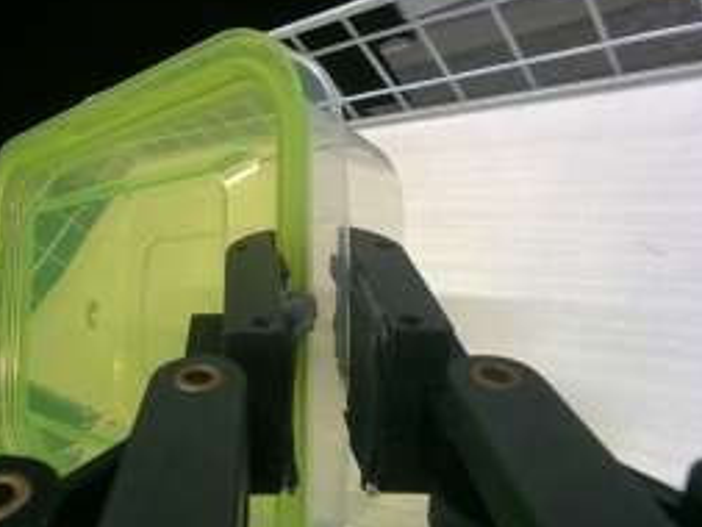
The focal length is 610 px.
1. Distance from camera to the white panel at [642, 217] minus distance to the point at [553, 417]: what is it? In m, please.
approximately 0.097 m
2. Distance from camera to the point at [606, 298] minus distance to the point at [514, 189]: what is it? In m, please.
approximately -0.035 m
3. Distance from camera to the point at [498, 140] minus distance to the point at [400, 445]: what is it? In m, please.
approximately 0.127 m
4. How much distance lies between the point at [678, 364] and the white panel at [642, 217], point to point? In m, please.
approximately 0.040 m
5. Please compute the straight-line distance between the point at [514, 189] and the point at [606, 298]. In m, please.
approximately 0.048 m
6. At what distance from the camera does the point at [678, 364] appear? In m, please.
approximately 0.142 m
